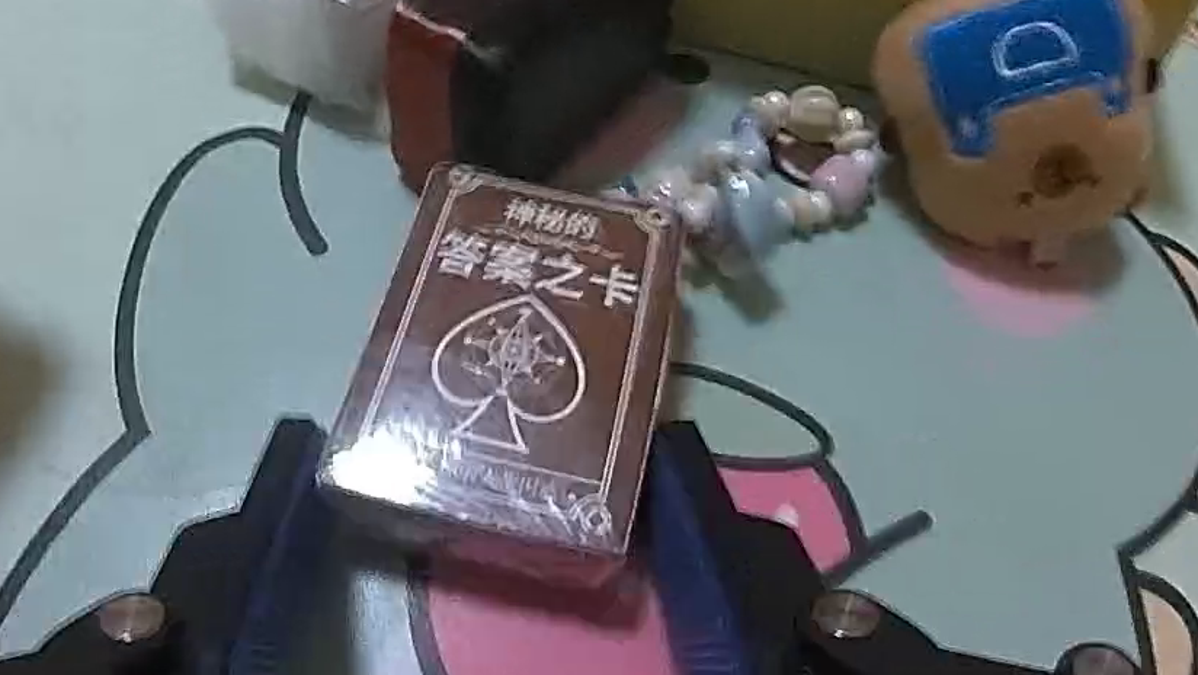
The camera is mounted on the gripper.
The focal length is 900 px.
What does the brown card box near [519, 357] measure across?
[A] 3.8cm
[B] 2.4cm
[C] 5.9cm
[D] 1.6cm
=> A
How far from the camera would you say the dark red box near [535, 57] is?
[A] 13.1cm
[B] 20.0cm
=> A
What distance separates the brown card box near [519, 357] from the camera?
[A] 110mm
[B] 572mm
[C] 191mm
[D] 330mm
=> A
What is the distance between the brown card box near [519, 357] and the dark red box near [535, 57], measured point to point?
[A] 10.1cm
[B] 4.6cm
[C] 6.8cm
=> B
